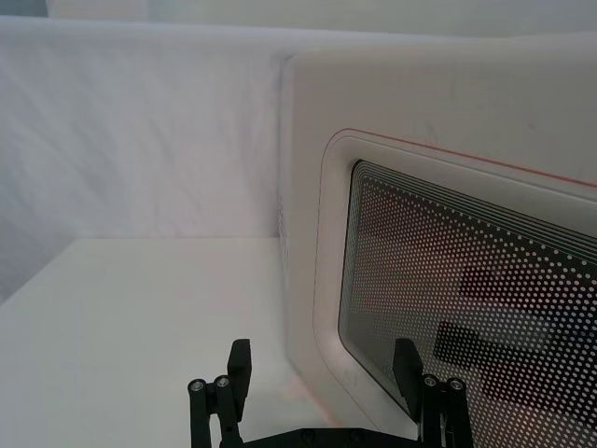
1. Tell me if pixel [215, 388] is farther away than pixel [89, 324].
no
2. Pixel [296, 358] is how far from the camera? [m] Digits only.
0.299
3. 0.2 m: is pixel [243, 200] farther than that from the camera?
yes
